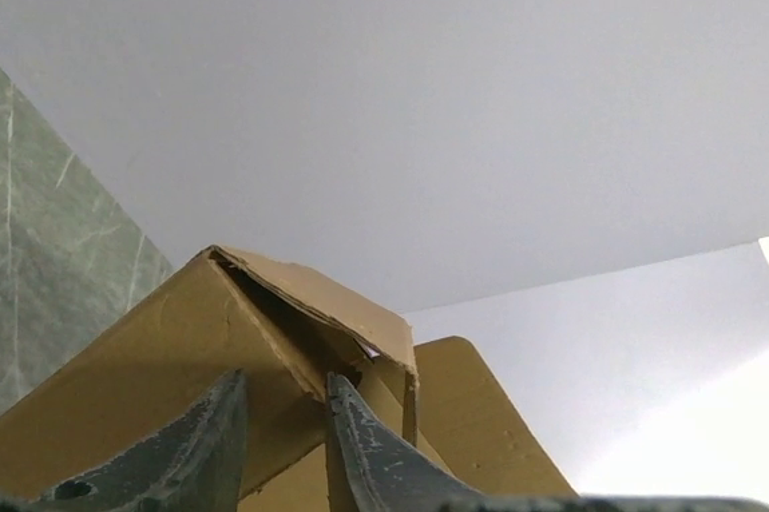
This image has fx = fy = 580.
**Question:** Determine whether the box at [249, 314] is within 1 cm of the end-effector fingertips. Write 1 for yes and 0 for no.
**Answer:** 0

